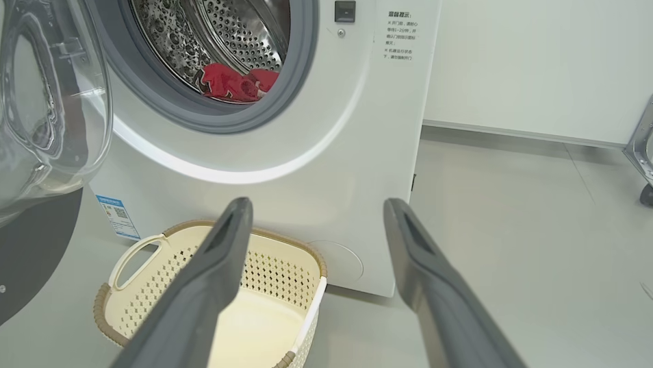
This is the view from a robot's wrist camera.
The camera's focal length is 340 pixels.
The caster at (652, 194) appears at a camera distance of 0.789 m.
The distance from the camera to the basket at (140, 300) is 0.467 m.
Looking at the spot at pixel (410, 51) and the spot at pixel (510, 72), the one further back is the spot at pixel (510, 72).
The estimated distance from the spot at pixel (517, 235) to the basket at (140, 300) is 0.714 m.
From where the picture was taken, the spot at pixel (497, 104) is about 0.921 m away.
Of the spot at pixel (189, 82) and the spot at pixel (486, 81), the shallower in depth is the spot at pixel (189, 82).
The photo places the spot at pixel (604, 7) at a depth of 0.730 m.
